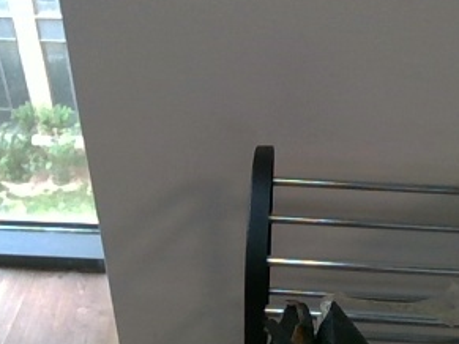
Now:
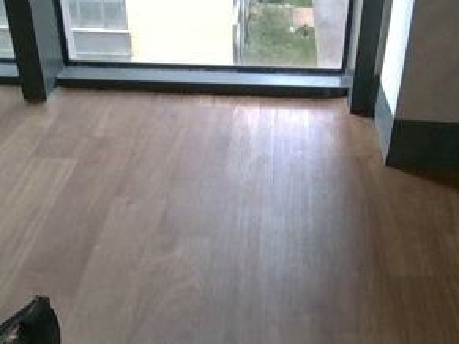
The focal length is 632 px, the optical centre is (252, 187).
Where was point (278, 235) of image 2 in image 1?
hidden
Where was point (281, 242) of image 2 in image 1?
hidden
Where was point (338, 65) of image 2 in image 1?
hidden
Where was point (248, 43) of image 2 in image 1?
hidden
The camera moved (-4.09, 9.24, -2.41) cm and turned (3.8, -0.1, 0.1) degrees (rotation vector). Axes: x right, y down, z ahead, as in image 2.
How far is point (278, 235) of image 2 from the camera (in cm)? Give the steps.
Match in image 1: hidden, so can't triangulate
Estimated depth ≈ 105.7 cm
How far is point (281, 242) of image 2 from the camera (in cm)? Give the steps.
Match in image 1: hidden, so can't triangulate
Estimated depth ≈ 104.4 cm
